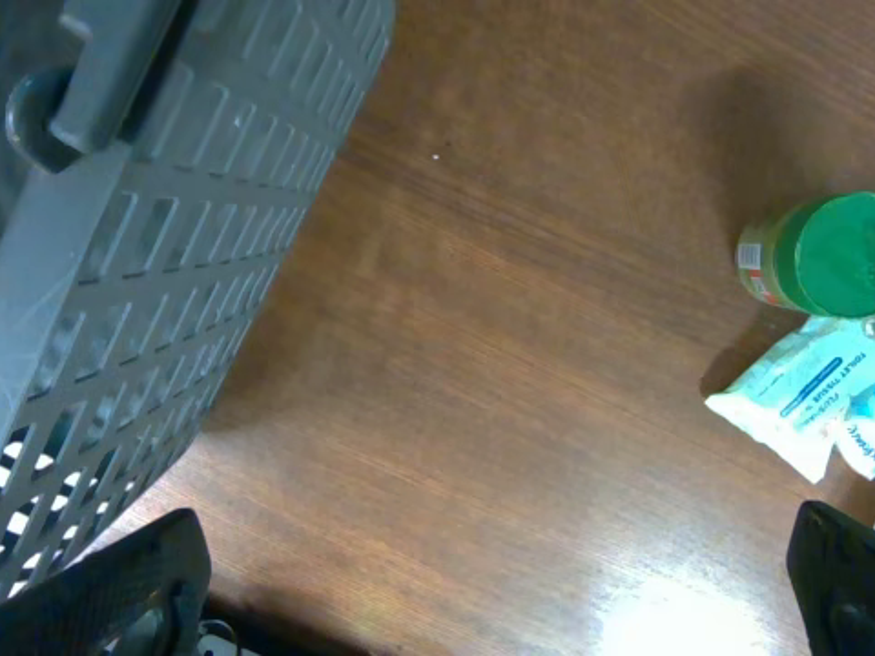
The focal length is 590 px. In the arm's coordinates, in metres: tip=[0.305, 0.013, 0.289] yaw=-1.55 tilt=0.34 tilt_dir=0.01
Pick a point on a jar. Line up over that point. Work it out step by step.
Jar: pixel (826, 257)
Going straight down, the gripper lands at: (501, 329)
Offset right in the image ≈ 0.168 m
Offset up in the image ≈ 0.049 m
Image right, in the arm's axes = (cos(yaw), sin(yaw)) = (cos(-1.55), sin(-1.55)) = (0.021, -1.000)
Image up, in the arm's axes = (-sin(yaw), cos(yaw)) = (1.000, 0.021)
Move = offset right · image right + offset up · image up = 0.168 · (0.021, -1.000) + 0.049 · (1.000, 0.021) = (0.053, -0.167) m
Target = tip + move = (0.305, 0.013) + (0.053, -0.167) = (0.358, -0.154) m
Length of the move = √(0.053² + (-0.167)²) = 0.175 m
Lined up already (within 0.02 m)? 0.175 ≥ 0.02, so no
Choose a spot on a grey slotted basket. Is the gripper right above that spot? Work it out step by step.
Grey slotted basket: pixel (150, 234)
Going straight down, the gripper lands at: (501, 329)
Offset right in the image ≈ -0.109 m
Offset up in the image ≈ 0.052 m
Image right, in the arm's axes = (cos(yaw), sin(yaw)) = (cos(-1.55), sin(-1.55)) = (0.021, -1.000)
Image up, in the arm's axes = (-sin(yaw), cos(yaw)) = (1.000, 0.021)
Move = offset right · image right + offset up · image up = -0.109 · (0.021, -1.000) + 0.052 · (1.000, 0.021) = (0.050, 0.110) m
Target = tip + move = (0.305, 0.013) + (0.050, 0.110) = (0.355, 0.123) m
Length of the move = √(0.050² + 0.110²) = 0.121 m
Lined up (within 0.02 m)? 0.121 ≥ 0.02, so no
